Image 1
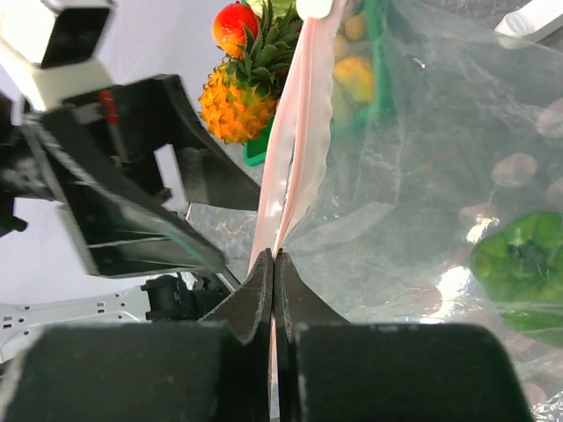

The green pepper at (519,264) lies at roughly 30.9 cm from the camera.
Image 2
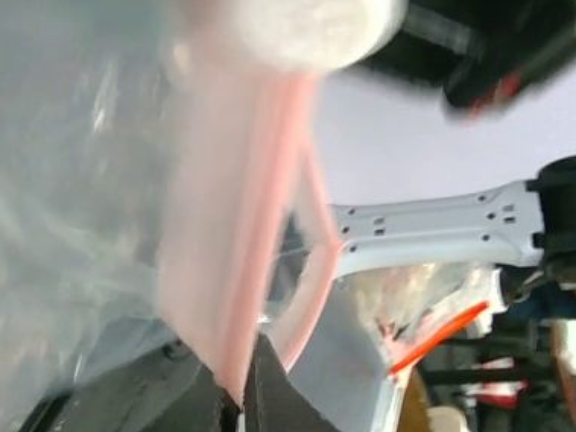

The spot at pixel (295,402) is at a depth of 9.4 cm.
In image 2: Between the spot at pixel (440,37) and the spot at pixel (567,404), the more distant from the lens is the spot at pixel (567,404).
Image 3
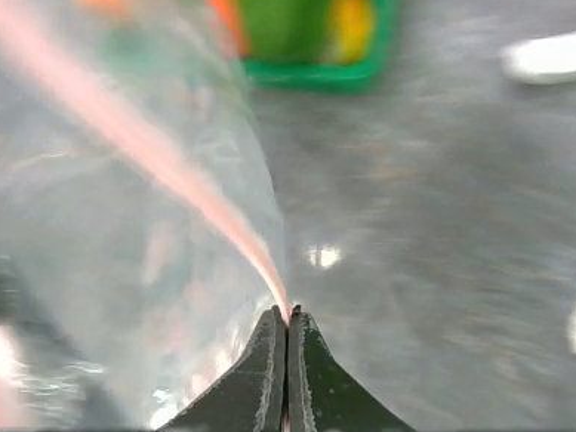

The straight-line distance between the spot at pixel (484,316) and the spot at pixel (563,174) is 12.5 cm.
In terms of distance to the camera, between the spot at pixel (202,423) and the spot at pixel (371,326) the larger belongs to the spot at pixel (371,326).
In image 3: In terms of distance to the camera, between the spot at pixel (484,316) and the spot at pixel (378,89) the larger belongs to the spot at pixel (378,89).
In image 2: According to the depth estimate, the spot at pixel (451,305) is 98.0 cm from the camera.
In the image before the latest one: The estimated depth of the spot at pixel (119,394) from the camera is 50.6 cm.
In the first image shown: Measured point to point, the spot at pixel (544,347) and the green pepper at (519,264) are 7.1 cm apart.
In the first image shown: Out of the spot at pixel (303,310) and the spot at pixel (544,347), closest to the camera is the spot at pixel (303,310).
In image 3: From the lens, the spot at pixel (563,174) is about 44.0 cm away.
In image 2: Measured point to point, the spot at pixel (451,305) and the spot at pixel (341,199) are 25.5 cm apart.
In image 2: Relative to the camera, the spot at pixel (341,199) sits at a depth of 93.0 cm.
